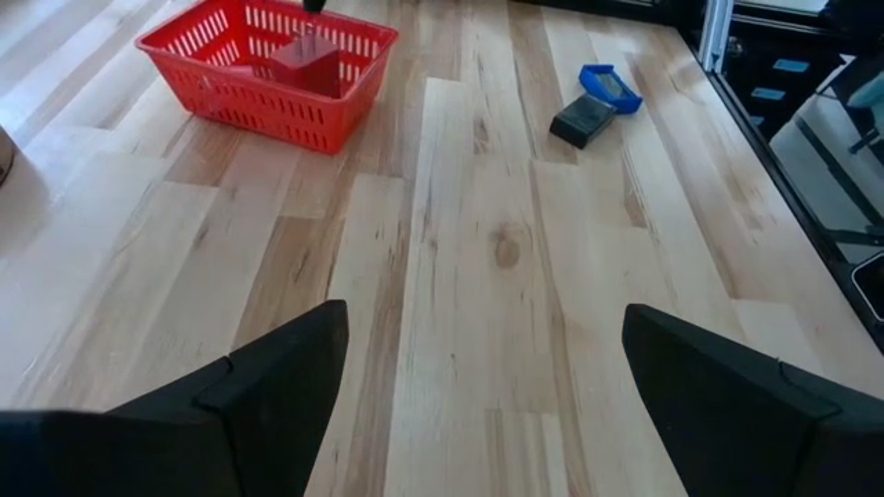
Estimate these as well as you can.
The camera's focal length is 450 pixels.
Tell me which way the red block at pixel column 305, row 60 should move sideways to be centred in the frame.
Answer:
right
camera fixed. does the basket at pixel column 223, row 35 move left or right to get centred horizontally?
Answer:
right
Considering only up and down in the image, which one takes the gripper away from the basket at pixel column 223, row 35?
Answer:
down
